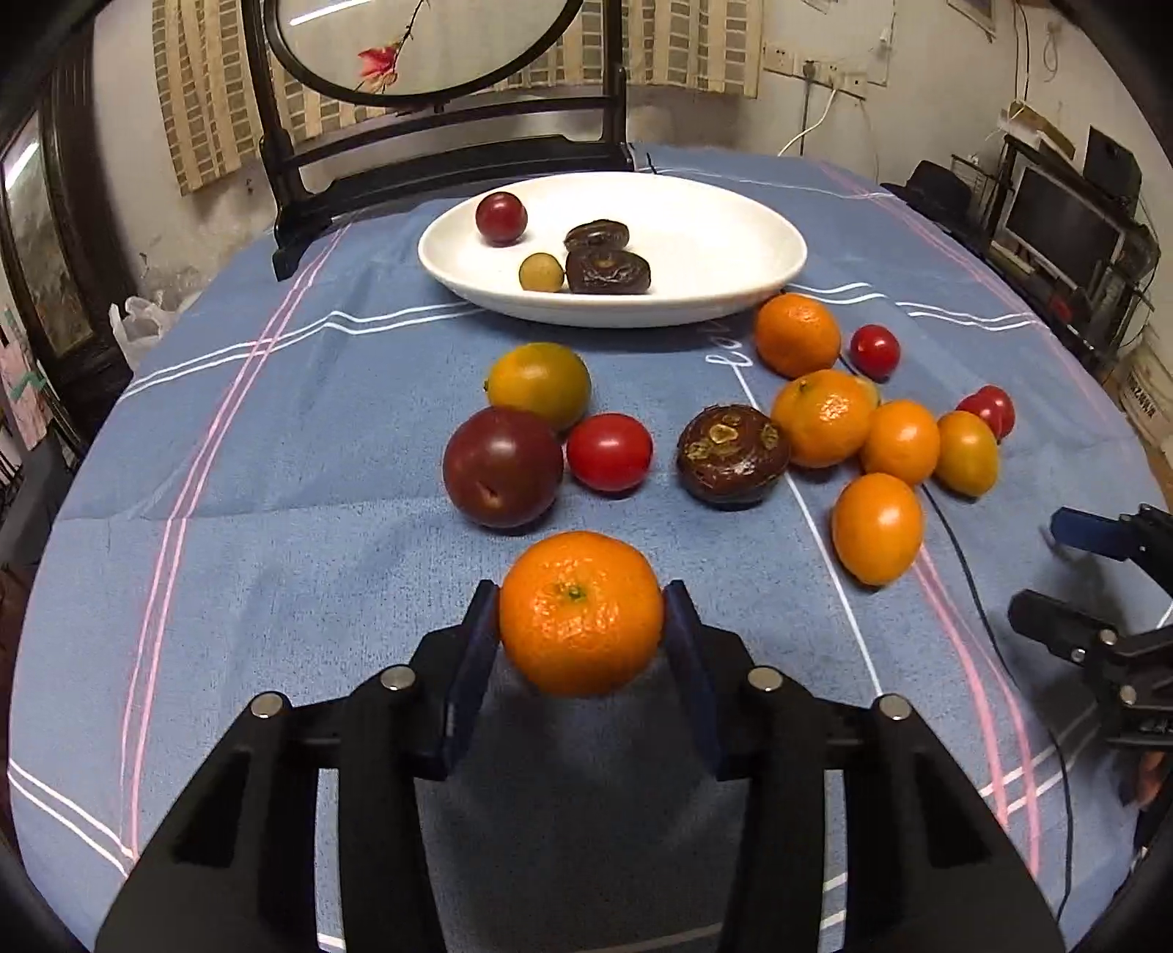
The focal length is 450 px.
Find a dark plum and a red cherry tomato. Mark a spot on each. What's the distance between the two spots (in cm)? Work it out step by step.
Dark plum: pixel (503, 468), depth ≈ 13.9 cm
Red cherry tomato: pixel (609, 451), depth ≈ 15.4 cm
Offset across the image ≈ 3.4 cm
Depth offset = 15.4 − 13.9 = 1.5 cm
Straight-line distance = √(offset across the image² + depth offset²) = √(3.4² + 1.5²) = 3.7 cm
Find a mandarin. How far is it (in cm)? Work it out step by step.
Location: (581, 613)
Edges: (498, 614), (664, 614)
Size in pixels = 664 − 498 = 166 px
Actual size ≈ 4.1 cm
Depth = focal length × actual size ÷ size in pixels = 450 × 4.1 ÷ 166 = 11.1 cm
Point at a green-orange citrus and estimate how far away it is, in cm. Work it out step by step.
Location: (539, 385)
Edges: (495, 362), (590, 401)
Size in pixels = √((590 − 495)² + (401 − 362)²) = 103 px
Actual size ≈ 4.0 cm
Depth = focal length × actual size ÷ size in pixels = 450 × 4.0 ÷ 103 = 17.5 cm
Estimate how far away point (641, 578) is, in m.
0.11
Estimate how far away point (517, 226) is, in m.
0.29
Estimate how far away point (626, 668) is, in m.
0.10
